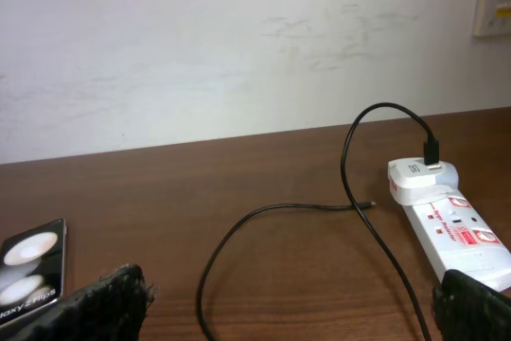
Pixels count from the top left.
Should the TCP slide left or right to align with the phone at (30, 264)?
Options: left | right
left
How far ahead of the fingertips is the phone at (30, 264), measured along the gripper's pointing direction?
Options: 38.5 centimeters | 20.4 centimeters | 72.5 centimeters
20.4 centimeters
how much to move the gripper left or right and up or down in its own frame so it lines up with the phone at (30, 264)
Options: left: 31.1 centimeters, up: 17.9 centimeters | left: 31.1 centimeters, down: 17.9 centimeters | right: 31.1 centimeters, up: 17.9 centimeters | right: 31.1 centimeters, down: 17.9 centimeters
left: 31.1 centimeters, down: 17.9 centimeters
